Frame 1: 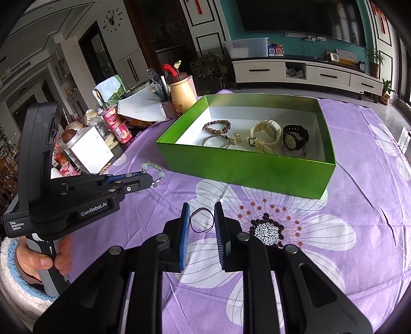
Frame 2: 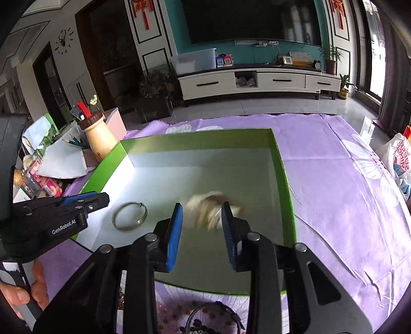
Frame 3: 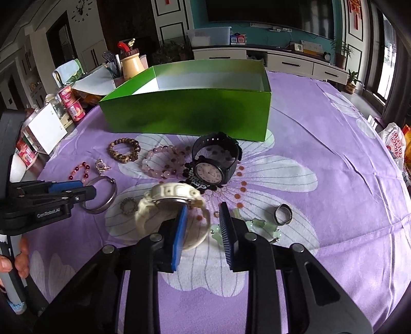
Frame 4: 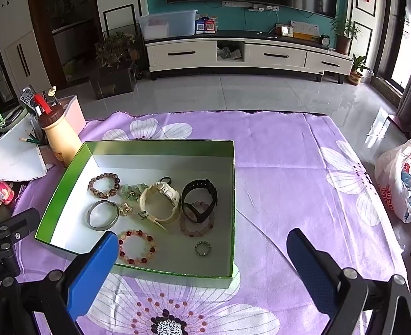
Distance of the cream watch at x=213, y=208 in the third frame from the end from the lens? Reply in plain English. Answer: About 206 mm from the camera.
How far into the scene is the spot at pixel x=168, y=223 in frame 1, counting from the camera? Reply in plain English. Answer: The camera is 96 mm from the spot at pixel x=168, y=223 in frame 1.
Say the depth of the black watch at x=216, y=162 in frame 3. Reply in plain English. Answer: Maybe 150 mm.
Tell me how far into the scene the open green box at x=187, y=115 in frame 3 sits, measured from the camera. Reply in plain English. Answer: Looks like 204 mm.
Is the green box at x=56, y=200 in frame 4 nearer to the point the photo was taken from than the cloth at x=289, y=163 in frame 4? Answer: Yes.
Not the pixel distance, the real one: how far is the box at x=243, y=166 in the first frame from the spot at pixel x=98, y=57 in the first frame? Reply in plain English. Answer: Estimated: 4331 mm.
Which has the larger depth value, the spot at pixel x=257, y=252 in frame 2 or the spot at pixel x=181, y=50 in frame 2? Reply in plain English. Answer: The more distant is the spot at pixel x=181, y=50 in frame 2.
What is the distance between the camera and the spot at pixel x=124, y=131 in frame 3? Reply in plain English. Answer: About 260 mm.
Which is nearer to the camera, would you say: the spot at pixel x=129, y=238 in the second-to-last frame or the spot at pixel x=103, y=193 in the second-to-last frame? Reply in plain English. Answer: It's the spot at pixel x=129, y=238 in the second-to-last frame.
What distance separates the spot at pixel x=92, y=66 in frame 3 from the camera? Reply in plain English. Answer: Maybe 1876 mm.
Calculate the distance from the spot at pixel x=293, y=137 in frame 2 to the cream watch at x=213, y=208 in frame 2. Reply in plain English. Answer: roughly 242 mm
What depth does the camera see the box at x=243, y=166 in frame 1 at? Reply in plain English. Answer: Depth: 209 mm.
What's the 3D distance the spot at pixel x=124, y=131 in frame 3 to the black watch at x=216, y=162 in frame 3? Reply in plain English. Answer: Roughly 201 mm.
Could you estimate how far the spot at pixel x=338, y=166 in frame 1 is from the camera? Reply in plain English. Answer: Roughly 208 mm from the viewpoint.
